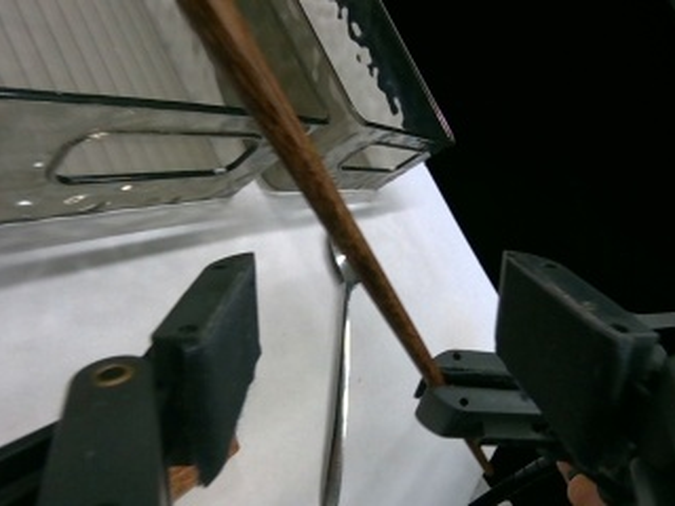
does the camera sit more than 40 cm from point (x=336, y=332)
Answer in JSON.
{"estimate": false}
Determine whether point (x=532, y=374) is positioned farther from the camera than point (x=32, y=36). Answer in JSON.
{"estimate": false}
please estimate depth for point (x=406, y=159)
(Unit: cm) Answer in JSON.
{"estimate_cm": 34.9}
How much is the distance from point (x=32, y=36) to point (x=336, y=332) in cm? Answer in JSON.
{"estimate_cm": 21.2}
From point (x=633, y=393), how far is point (x=338, y=51) in cm? Answer in JSON.
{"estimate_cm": 39.6}
